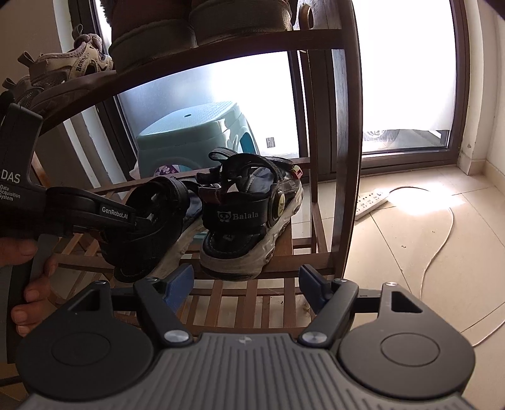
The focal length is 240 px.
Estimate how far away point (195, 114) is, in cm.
69.5
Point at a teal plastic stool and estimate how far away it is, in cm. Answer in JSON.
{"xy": [181, 138], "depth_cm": 60.5}
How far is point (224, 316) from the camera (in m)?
0.648
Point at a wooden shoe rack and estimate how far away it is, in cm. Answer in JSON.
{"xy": [251, 306], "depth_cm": 42.2}
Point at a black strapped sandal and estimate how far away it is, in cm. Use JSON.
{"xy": [256, 198], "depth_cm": 20.6}
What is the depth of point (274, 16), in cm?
11.5
